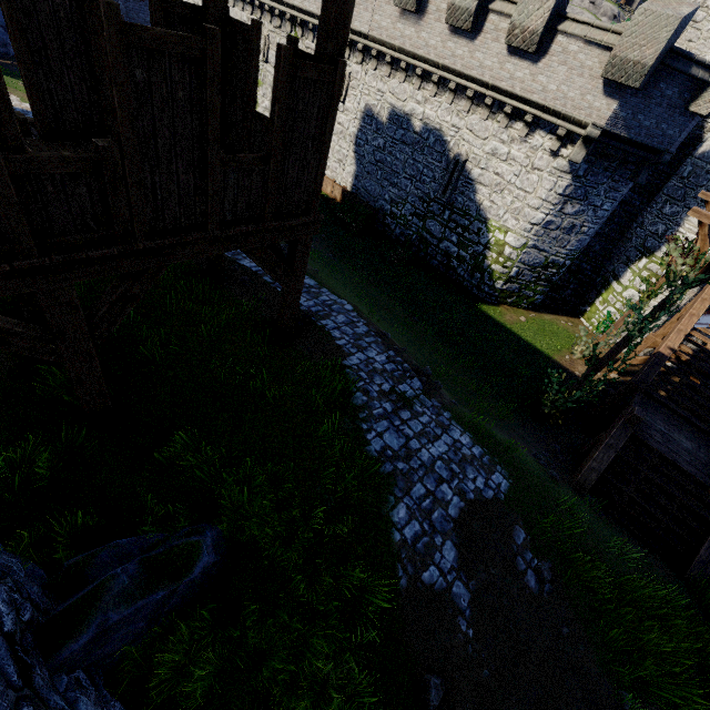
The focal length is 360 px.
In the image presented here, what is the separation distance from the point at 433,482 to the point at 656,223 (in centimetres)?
1916

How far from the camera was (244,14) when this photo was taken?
2322cm

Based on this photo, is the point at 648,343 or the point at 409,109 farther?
the point at 409,109

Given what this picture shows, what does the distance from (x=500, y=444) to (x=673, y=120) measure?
47.2 ft

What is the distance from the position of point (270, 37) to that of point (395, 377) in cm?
2568

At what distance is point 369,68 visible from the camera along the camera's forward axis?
18688mm

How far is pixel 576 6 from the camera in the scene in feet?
129

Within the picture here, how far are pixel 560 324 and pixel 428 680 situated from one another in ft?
62.6

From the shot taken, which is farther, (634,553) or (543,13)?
(543,13)

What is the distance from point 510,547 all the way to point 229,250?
7246 millimetres

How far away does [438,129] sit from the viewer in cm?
1767

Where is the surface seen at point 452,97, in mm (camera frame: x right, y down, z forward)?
(4546, -12079, 16625)

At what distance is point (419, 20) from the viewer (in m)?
16.0

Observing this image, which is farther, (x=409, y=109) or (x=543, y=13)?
(x=409, y=109)

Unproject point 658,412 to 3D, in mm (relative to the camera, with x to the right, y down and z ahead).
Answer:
(10009, 1885, 11711)

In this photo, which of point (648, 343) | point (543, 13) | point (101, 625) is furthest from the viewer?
point (648, 343)

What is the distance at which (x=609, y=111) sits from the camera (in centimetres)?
1302

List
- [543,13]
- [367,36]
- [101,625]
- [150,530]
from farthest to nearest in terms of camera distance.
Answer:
[367,36] > [543,13] > [150,530] > [101,625]

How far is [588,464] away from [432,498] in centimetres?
626

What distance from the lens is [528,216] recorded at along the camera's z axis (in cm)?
1642

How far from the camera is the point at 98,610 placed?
11.4 ft

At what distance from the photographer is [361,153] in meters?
21.2

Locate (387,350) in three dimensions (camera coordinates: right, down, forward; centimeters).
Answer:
(87, -13, 948)
